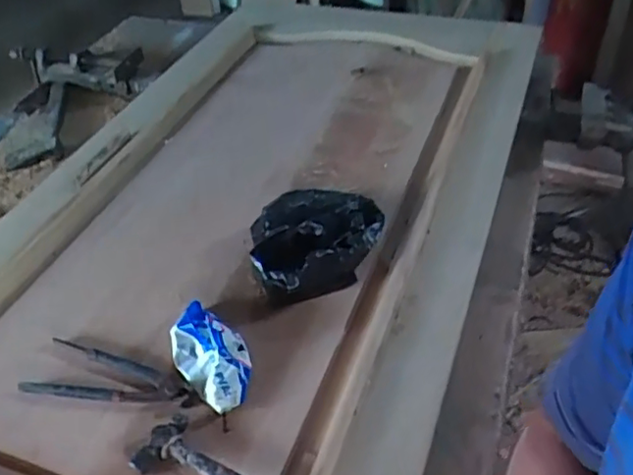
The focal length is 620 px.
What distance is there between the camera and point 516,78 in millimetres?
1335

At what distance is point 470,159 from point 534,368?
1.009 meters

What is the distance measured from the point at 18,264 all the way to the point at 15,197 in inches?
14.76

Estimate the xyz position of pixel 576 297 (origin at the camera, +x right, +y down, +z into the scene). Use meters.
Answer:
(0.869, 0.202, 2.075)

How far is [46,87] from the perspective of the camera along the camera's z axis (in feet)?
5.406

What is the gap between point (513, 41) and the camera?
1431mm

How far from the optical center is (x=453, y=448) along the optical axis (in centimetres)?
77.5

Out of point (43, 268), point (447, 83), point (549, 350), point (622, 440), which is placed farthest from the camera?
point (549, 350)

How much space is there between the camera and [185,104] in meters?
1.316

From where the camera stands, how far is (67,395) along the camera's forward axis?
778mm

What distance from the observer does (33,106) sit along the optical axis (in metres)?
1.543

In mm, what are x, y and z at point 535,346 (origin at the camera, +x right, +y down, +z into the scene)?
(672, 336, 1907)

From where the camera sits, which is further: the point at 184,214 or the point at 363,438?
the point at 184,214

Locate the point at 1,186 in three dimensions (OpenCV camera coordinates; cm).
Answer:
(-67.2, -10.8, 132.5)

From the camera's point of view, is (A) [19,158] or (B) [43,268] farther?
(A) [19,158]

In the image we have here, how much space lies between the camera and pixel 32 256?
0.997 meters

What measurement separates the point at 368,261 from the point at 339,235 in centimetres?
5.8

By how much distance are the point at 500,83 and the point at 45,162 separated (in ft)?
3.250

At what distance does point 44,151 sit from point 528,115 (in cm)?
104.3

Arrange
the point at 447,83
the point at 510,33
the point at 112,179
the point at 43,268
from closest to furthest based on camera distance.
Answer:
the point at 43,268 < the point at 112,179 < the point at 447,83 < the point at 510,33

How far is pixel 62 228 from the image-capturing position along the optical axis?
1046 mm

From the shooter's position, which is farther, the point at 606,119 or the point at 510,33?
the point at 510,33

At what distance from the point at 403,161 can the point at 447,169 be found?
0.268 feet
